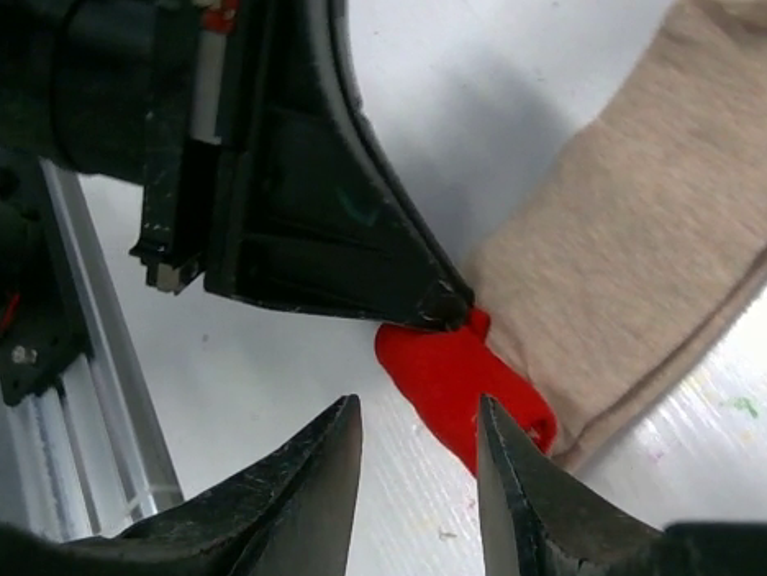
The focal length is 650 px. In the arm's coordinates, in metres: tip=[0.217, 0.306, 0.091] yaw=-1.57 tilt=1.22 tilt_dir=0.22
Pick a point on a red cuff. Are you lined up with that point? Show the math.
Red cuff: at (443, 371)
Where the gripper would land if lowered vertically: (545, 449)
Offset right in the picture ≈ -0.027 m
Offset up in the picture ≈ 0.025 m
Picture right, in the arm's axes = (cos(yaw), sin(yaw)) = (cos(-1.57), sin(-1.57)) = (0.001, -1.000)
Picture up, in the arm's axes = (-sin(yaw), cos(yaw)) = (1.000, 0.001)
Move = offset right * picture right + offset up * picture up = -0.027 * (0.001, -1.000) + 0.025 * (1.000, 0.001) = (0.025, 0.027) m
New position = tip + move = (0.217, 0.306) + (0.025, 0.027) = (0.242, 0.333) m
Distance to move = sqrt(0.025^2 + 0.027^2) = 0.037 m
Lined up (within 0.02 m)? 0.037 >= 0.02, so no
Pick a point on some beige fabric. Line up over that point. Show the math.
Beige fabric: at (756, 107)
Where the gripper would land if lowered vertically: (545, 449)
Offset right in the picture ≈ 0.077 m
Offset up in the picture ≈ 0.104 m
Picture right, in the arm's axes = (cos(yaw), sin(yaw)) = (cos(-1.57), sin(-1.57)) = (0.001, -1.000)
Picture up, in the arm's axes = (-sin(yaw), cos(yaw)) = (1.000, 0.001)
Move = offset right * picture right + offset up * picture up = 0.077 * (0.001, -1.000) + 0.104 * (1.000, 0.001) = (0.104, -0.077) m
New position = tip + move = (0.217, 0.306) + (0.104, -0.077) = (0.321, 0.229) m
Distance to move = sqrt(0.104^2 + (-0.077)^2) = 0.129 m
Lined up already (within 0.02 m)? 0.129 >= 0.02, so no
